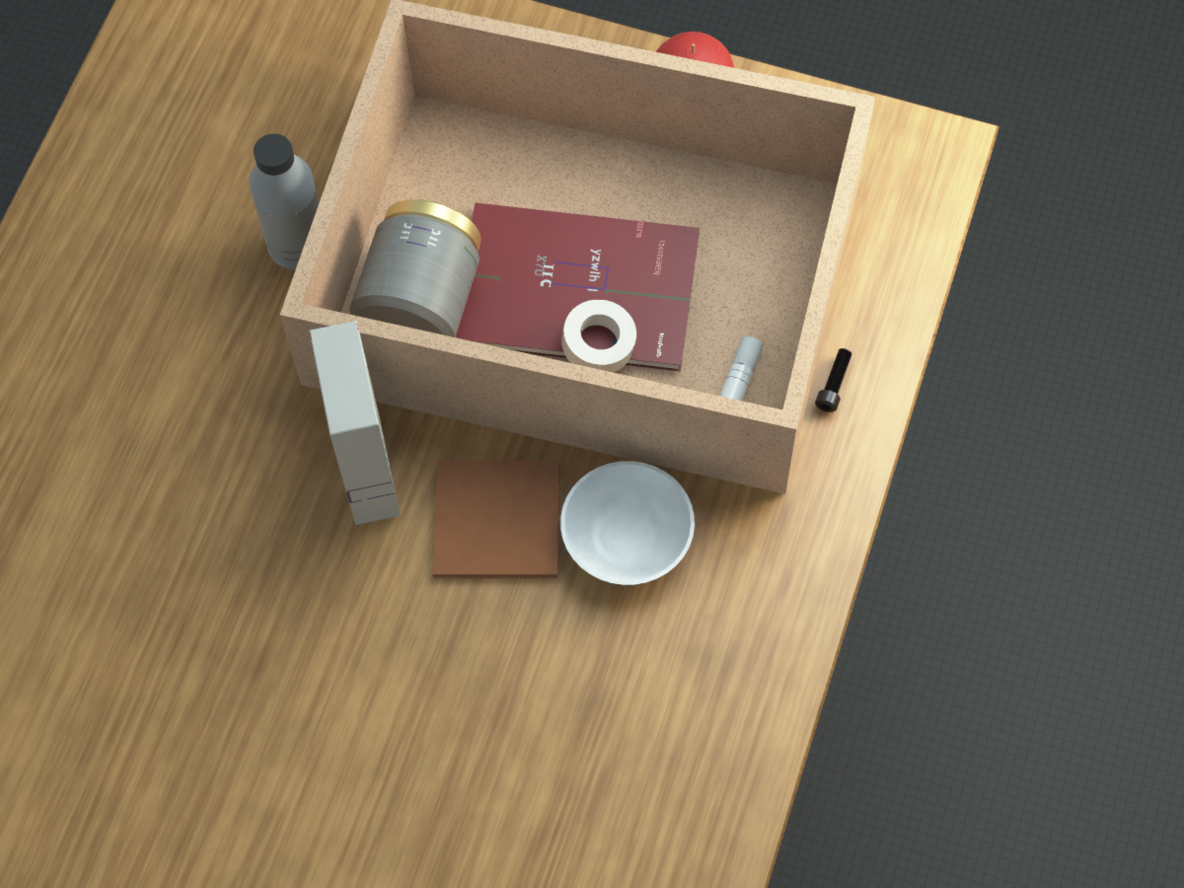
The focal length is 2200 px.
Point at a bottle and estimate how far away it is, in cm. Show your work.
Pixel: (282, 198)
Edges: (257, 209), (315, 192)
Size in the image = √((315 - 257)² + (209 - 192)²) = 60 px
Physical size ≈ 4.8 cm
Distance = focal length × physical size / size in the image = 2200 × 4.8 / 60 = 176.0 cm
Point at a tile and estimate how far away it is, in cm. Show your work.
Pixel: (496, 519)
Edges: (435, 518), (557, 520)
Size in the image = √((557 - 435)² + (520 - 518)²) = 122 px
Physical size ≈ 9.6 cm
Distance = focal length × physical size / size in the image = 2200 × 9.6 / 122 = 173.1 cm
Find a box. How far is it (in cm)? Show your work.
Pixel: (354, 421)
Edges: (328, 428), (378, 417)
Size in the image = √((378 - 328)² + (428 - 417)²) = 51 px
Physical size ≈ 3.7 cm
Distance = focal length × physical size / size in the image = 2200 × 3.7 / 51 = 159.6 cm
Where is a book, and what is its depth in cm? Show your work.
Pixel: (574, 271)
Edges: (475, 274), (689, 299)
Size in the image = √((689 - 475)² + (299 - 274)²) = 215 px
Physical size ≈ 17.7 cm
Distance = focal length × physical size / size in the image = 2200 × 17.7 / 215 = 181.1 cm
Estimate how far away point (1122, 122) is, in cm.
268.0
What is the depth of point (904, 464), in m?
2.493
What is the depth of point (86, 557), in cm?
172.0
